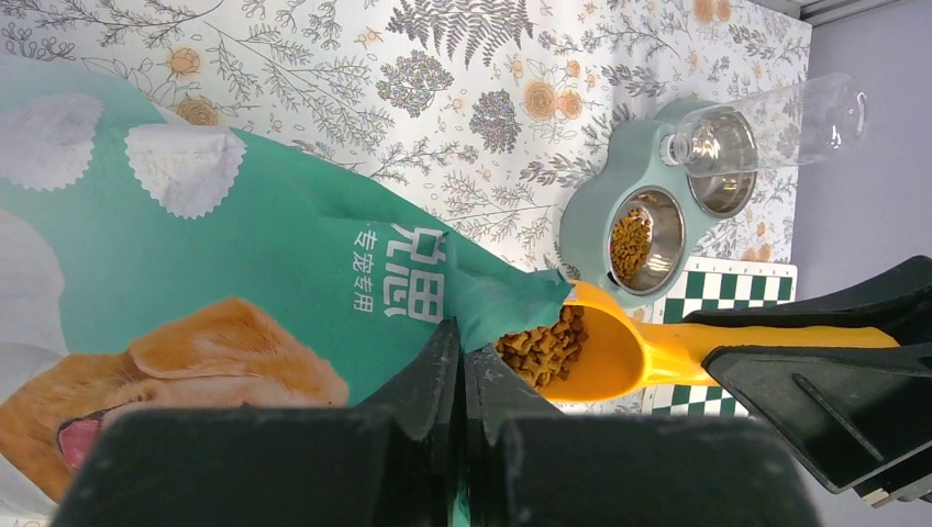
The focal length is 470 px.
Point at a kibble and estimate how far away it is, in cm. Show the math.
Location: (629, 246)
Opposite edges: (629, 213), (629, 284)
Size in pixels = 284 - 213 = 71 px
Actual size: about 8.1 cm
Distance = focal length * actual size / size in pixels = 470 * 8.1 / 71 = 53.6 cm
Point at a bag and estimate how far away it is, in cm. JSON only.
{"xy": [228, 279], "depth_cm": 16.4}
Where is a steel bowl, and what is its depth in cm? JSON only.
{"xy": [658, 205], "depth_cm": 53.3}
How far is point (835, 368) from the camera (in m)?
0.19
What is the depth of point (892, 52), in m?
0.66
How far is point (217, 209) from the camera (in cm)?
16.7
